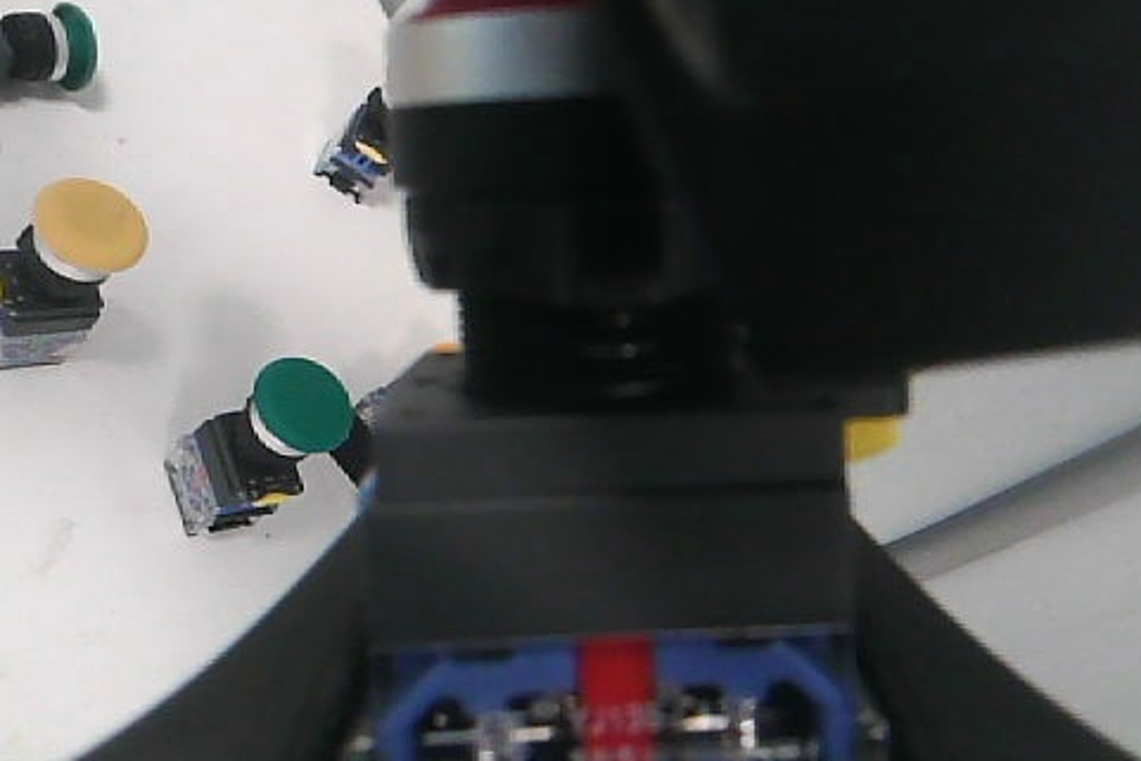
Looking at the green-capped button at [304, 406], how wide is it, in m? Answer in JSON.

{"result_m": 0.04}

